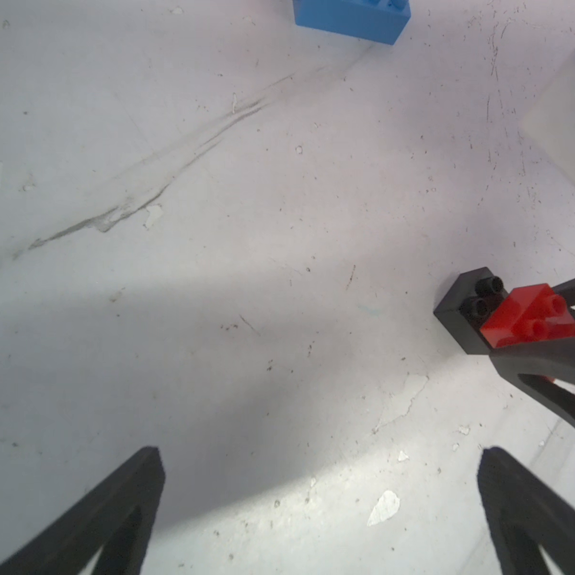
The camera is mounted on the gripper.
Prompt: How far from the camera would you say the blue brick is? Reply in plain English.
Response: Looks like 18.3 cm.

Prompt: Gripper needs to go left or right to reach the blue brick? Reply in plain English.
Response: Right.

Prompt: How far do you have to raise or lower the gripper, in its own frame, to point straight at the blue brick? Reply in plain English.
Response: The blue brick is 13.0 cm up.

